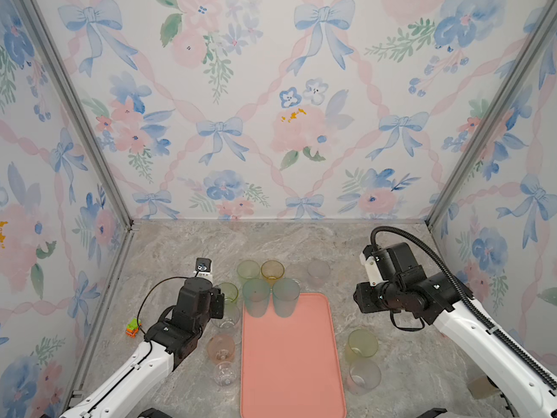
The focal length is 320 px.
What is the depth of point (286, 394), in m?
0.829
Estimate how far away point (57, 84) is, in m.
0.848
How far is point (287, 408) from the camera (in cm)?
80.5
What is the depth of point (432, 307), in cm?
51.3
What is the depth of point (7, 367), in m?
0.673
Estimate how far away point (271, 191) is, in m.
1.181
